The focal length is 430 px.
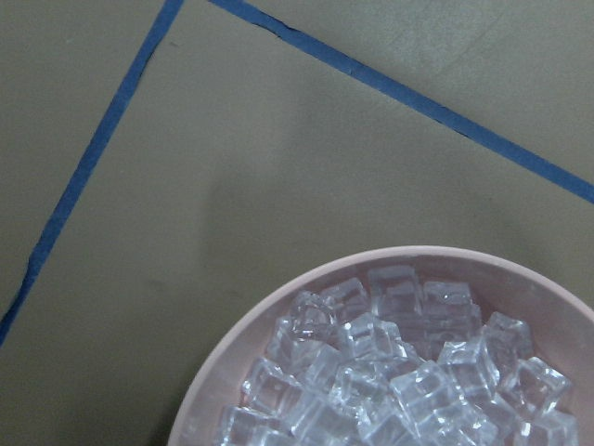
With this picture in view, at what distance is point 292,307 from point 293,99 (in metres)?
0.13

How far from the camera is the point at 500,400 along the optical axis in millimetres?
210

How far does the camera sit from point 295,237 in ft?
0.86

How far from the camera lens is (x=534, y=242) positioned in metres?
0.26

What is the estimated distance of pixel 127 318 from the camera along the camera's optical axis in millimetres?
261

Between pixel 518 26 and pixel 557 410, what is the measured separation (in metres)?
0.22

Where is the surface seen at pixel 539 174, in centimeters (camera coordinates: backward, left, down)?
(-26.3, -14.8, -2.9)

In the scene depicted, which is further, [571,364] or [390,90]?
[390,90]

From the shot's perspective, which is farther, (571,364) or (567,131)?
(567,131)

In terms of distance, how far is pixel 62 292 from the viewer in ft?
0.85

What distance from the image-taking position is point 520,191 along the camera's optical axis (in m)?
0.26

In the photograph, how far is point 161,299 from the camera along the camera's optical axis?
0.857 feet

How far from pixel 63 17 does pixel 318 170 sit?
0.592 ft

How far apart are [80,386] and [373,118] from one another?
0.794 feet

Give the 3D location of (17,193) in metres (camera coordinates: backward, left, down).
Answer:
(-0.260, 0.171, -0.017)

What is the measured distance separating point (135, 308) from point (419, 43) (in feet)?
0.78

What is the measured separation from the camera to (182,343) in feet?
0.86

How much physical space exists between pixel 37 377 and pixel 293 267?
170mm

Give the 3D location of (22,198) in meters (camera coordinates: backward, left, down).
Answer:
(-0.260, 0.167, -0.014)

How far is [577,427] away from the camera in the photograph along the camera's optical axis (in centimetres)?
20.8
